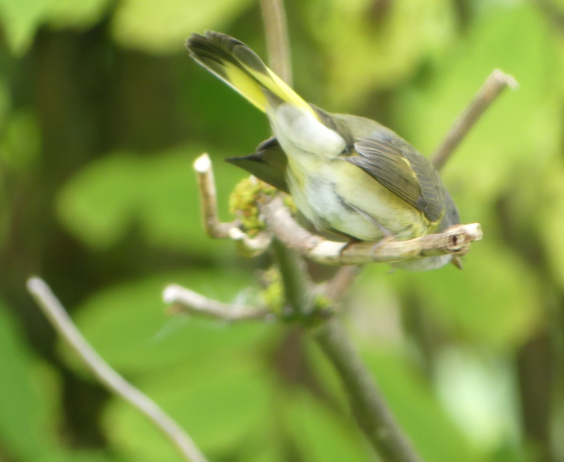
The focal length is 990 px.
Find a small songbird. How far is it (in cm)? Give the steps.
Position in the image: (332, 157)
Endpoints: (186, 44), (450, 256)
Size in pixels = sqrt((450 - 186)^2 + (256 - 44)^2) = 339 px
Physical size: about 10.5 cm
Depth = focal length * physical size / size in pixels = 990 * 10.5 / 339 = 30.7 cm
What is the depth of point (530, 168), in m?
0.431
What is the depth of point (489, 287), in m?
0.445
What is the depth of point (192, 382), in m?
0.374
